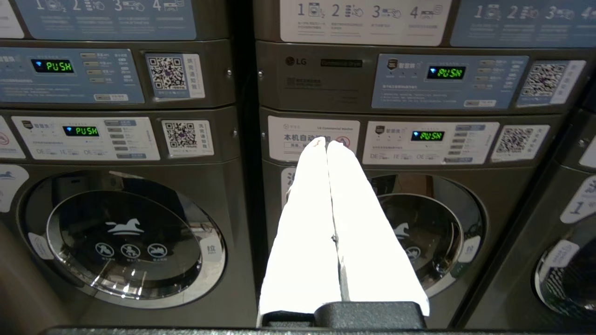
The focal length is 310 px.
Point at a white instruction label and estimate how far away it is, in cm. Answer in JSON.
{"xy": [385, 22], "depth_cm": 52.4}
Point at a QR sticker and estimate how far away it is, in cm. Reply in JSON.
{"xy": [166, 66], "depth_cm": 57.6}
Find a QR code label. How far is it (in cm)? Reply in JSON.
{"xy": [187, 133], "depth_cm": 65.7}
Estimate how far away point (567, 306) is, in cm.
96.5
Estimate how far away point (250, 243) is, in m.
0.893
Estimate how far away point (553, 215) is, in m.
0.782
